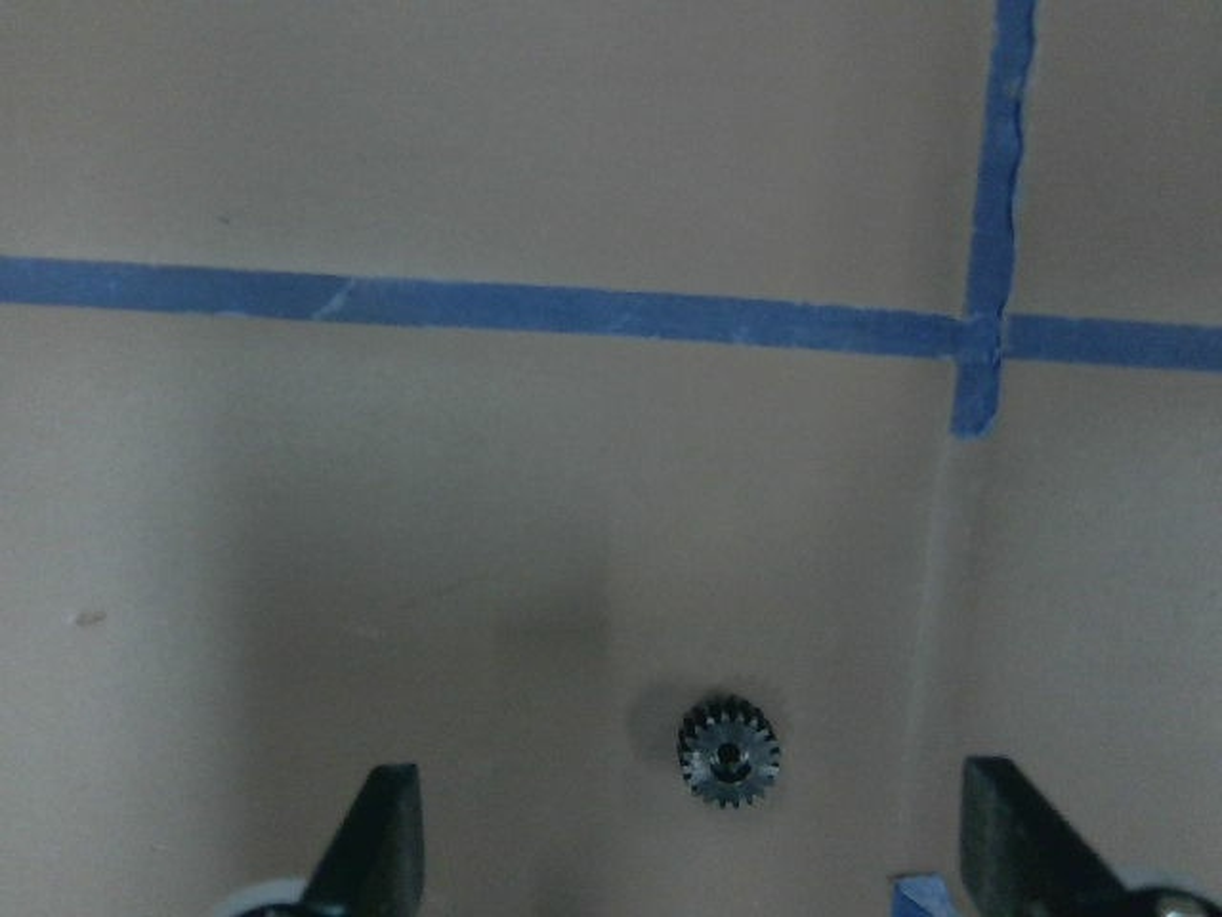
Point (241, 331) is zero centimetres above the table.
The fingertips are two centimetres off the table.
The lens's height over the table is seventeen centimetres.
